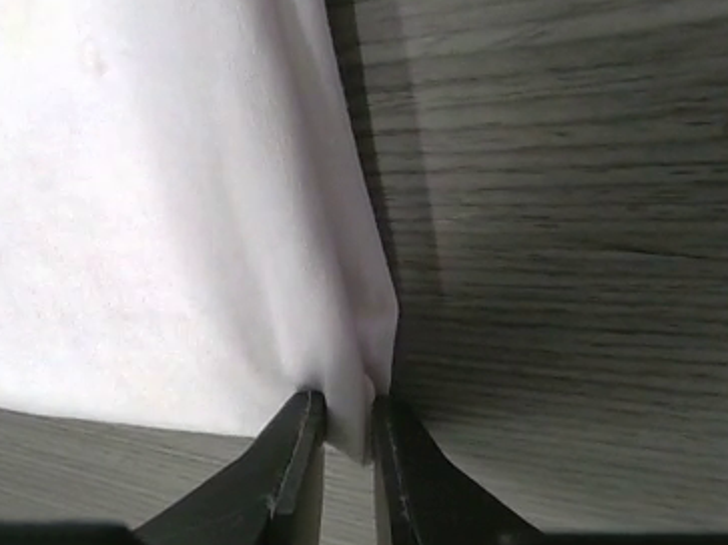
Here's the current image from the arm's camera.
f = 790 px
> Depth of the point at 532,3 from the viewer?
0.109 metres
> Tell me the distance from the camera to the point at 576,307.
0.124 metres
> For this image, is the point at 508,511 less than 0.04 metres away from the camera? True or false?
False
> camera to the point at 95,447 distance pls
0.212 metres
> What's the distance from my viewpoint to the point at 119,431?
0.203 metres
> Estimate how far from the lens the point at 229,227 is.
0.137 metres
